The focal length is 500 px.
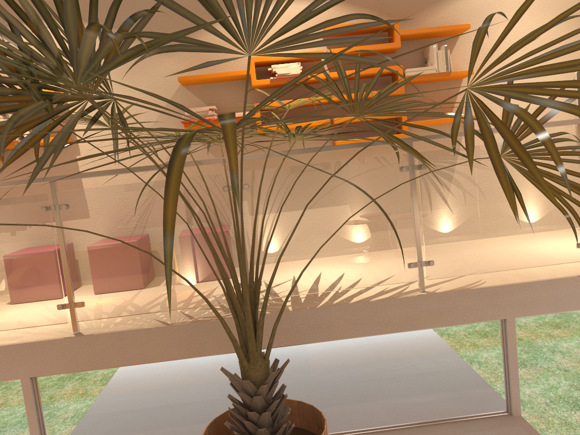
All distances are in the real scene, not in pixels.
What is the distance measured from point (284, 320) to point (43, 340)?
1.35 meters

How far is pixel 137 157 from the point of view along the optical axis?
4152 mm

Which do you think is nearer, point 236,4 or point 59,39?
point 59,39

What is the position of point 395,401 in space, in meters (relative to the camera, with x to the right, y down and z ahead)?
(0.62, 1.09, 2.97)

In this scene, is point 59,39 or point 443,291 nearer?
point 59,39

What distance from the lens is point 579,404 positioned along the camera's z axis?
3.03 metres

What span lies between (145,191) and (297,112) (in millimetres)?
1801

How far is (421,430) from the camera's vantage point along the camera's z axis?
2.93 metres

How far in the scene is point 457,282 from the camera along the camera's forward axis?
3044 millimetres

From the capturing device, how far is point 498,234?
2.89 metres

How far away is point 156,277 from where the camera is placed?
111 inches

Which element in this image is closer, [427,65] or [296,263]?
[296,263]

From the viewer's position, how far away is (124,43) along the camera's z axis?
68.8 inches

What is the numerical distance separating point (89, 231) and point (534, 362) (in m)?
2.64

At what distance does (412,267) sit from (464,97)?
153 cm

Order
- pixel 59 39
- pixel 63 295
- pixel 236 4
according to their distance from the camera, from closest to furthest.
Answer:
pixel 59 39, pixel 63 295, pixel 236 4

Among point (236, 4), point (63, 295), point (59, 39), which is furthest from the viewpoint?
point (236, 4)

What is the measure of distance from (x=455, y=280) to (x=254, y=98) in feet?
7.13

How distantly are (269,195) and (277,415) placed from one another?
102 cm

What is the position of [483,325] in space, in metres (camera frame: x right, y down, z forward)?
(1.14, 0.63, 2.95)

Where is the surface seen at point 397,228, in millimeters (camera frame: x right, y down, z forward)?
(614, 63, 2860)

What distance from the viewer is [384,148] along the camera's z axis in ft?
13.9

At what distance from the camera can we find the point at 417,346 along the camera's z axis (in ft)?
9.66
